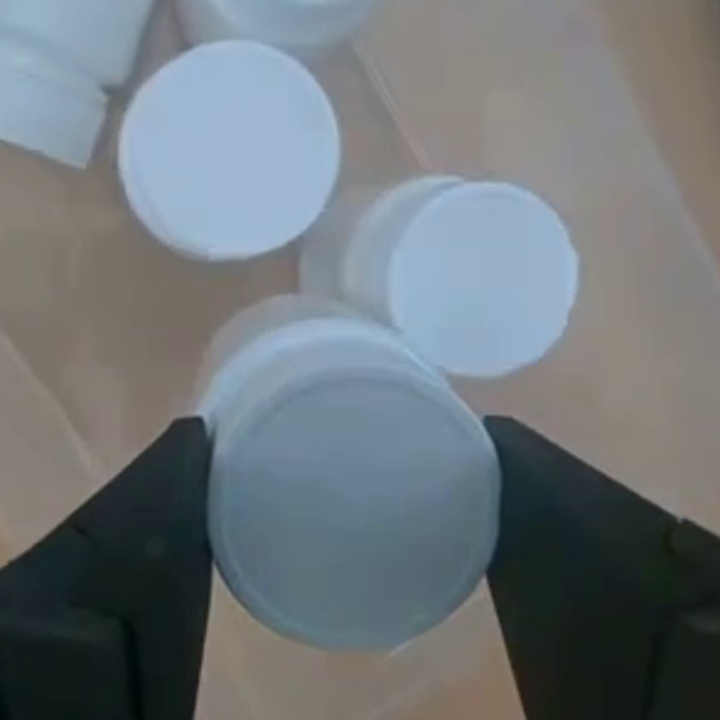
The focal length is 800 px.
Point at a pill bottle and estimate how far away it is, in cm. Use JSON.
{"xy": [347, 497], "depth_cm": 9.3}
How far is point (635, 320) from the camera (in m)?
0.231
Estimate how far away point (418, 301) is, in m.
0.144
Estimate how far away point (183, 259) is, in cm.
21.1
